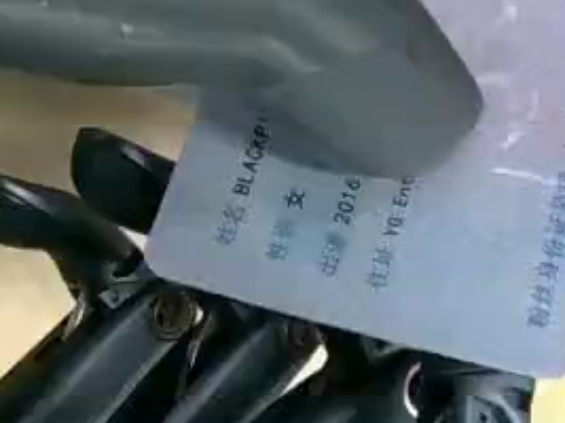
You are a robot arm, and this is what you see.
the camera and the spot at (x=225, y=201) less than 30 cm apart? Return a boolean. True
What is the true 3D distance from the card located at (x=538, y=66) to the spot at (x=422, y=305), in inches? 1.5
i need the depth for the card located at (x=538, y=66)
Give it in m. 0.130
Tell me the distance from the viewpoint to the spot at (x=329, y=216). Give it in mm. 125
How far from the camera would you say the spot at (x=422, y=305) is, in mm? 123
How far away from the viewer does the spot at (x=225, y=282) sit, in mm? 123
